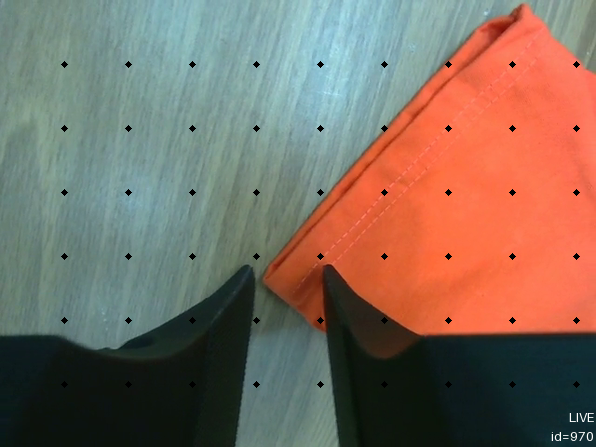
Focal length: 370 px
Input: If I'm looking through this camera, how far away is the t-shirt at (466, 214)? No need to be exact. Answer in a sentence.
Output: The depth is 0.16 metres.
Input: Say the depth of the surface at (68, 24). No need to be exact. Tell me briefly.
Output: Around 0.12 metres.
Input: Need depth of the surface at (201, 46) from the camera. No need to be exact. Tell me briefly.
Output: About 0.13 metres from the camera.
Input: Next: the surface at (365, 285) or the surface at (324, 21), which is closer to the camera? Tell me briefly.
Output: The surface at (324, 21), I think.
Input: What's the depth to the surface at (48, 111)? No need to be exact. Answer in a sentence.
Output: The camera is 0.13 metres from the surface at (48, 111).
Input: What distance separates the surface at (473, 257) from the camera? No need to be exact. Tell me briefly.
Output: Depth: 0.16 metres.
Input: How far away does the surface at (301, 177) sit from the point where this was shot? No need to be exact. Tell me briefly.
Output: 0.15 metres from the camera.
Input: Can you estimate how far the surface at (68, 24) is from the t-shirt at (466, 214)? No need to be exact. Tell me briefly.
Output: About 0.17 metres, straight-line.
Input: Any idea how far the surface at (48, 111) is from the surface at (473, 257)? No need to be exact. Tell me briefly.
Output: approx 0.18 metres
